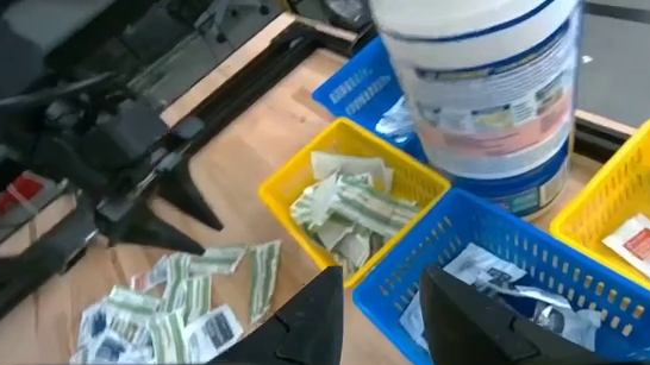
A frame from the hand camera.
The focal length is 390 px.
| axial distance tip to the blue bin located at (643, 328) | 8.2 cm |
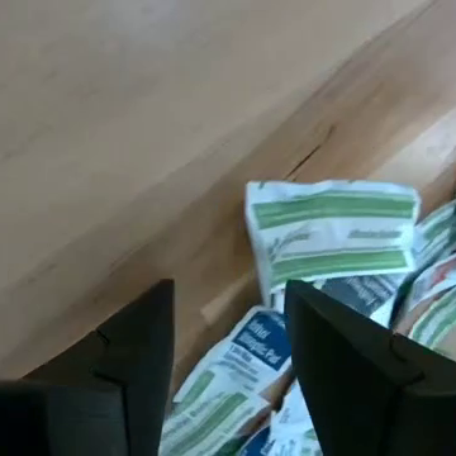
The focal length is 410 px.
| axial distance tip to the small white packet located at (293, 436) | 4.3 cm |
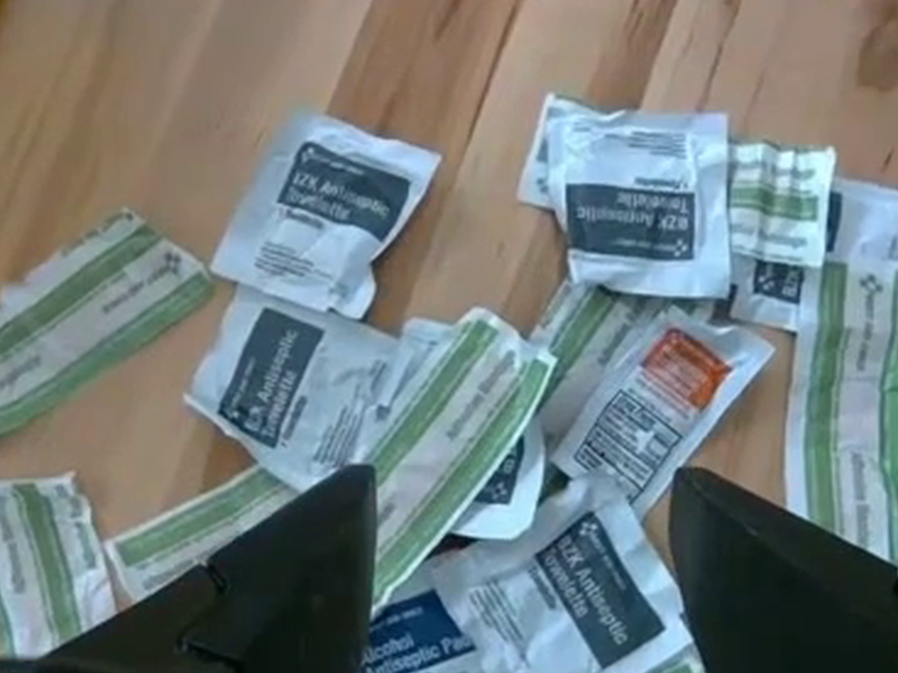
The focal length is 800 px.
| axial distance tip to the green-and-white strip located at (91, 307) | 12.2 cm |
